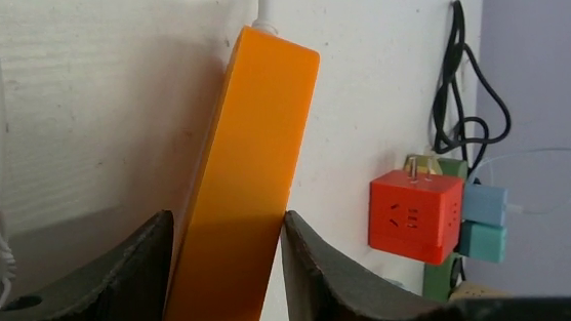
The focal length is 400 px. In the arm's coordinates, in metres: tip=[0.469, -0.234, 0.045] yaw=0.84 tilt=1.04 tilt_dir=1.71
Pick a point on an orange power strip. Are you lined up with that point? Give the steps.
Orange power strip: pixel (241, 191)
Spot straight below the gripper: (227, 214)
Error right in the picture ≈ -0.006 m, after correcting for the viewing angle (in raw pixels, the point is right of the landing spot)
Error up in the picture ≈ 0.012 m
Picture right, in the arm's axes = (cos(yaw), sin(yaw)) = (cos(0.84), sin(0.84)) = (0.667, 0.745)
Picture up, in the arm's axes = (-sin(yaw), cos(yaw)) = (-0.745, 0.667)
Move = error right · picture right + error up · picture up = -0.006 · (0.667, 0.745) + 0.012 · (-0.745, 0.667) = (-0.013, 0.004) m
Goal = tip + move = (0.469, -0.234) + (-0.013, 0.004) = (0.456, -0.230) m
Length of the move = √((-0.013)² + 0.004²) = 0.014 m
Lined up (within 0.02 m)? 0.014 < 0.02, so yes
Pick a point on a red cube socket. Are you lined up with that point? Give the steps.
Red cube socket: pixel (414, 209)
Spot straight below the gripper: (227, 214)
Error right in the picture ≈ 0.211 m
Error up in the picture ≈ -0.042 m
Picture right, in the arm's axes = (cos(yaw), sin(yaw)) = (cos(0.84), sin(0.84)) = (0.667, 0.745)
Picture up, in the arm's axes = (-sin(yaw), cos(yaw)) = (-0.745, 0.667)
Move = error right · picture right + error up · picture up = 0.211 · (0.667, 0.745) + (-0.042) · (-0.745, 0.667) = (0.172, 0.129) m
Goal = tip + move = (0.469, -0.234) + (0.172, 0.129) = (0.641, -0.105) m
Length of the move = √(0.172² + 0.129²) = 0.215 m
Lined up (within 0.02 m)? 0.215 ≥ 0.02, so no
